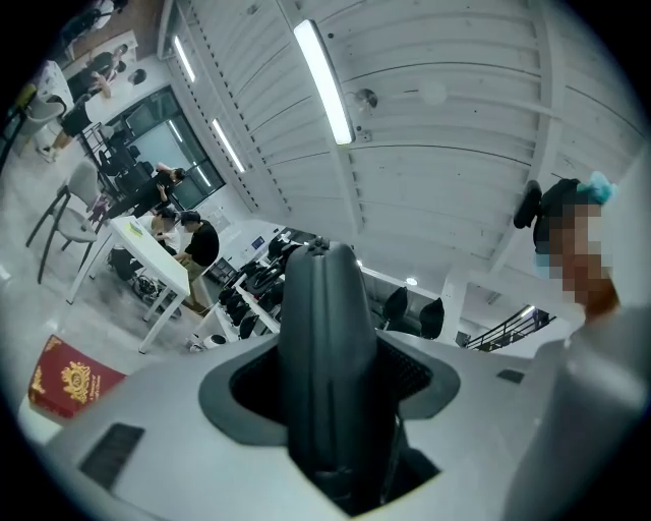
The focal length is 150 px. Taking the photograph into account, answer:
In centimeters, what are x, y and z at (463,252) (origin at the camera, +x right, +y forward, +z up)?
(175.6, 163.3, 6.8)

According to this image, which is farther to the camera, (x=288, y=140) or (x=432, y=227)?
(x=288, y=140)

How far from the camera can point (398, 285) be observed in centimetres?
113.0

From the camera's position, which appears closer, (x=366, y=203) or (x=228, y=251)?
(x=366, y=203)

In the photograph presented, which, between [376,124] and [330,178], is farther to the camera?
[330,178]

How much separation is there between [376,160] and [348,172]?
38.4 centimetres

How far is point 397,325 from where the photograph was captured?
3.555 ft

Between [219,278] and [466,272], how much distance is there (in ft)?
18.64

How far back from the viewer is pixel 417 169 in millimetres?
1328

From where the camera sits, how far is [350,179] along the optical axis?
1.83m

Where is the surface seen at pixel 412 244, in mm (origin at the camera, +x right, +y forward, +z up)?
(1228, 2098, 197)

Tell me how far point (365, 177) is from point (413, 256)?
4.534ft

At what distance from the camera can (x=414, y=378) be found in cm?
6.6

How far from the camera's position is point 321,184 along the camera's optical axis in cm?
232.2

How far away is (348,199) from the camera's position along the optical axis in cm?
196.8

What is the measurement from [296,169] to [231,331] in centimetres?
253.3

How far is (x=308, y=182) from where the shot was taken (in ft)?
8.07

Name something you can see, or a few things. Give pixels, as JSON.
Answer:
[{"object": "case", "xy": [320, 326]}]
